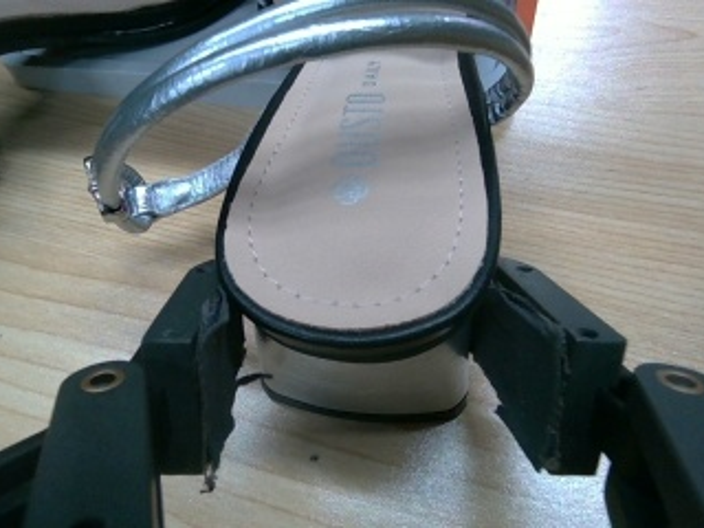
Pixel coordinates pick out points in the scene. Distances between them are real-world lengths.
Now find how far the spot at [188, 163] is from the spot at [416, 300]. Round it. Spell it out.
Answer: Fourteen centimetres
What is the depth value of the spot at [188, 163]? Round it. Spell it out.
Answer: Eighteen centimetres
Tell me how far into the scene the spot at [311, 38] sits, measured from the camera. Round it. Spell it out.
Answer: Six centimetres
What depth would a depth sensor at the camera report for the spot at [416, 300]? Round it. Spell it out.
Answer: Seven centimetres
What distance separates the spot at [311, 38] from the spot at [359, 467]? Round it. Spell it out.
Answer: Nine centimetres
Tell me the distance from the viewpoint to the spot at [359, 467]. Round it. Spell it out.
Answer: Eleven centimetres
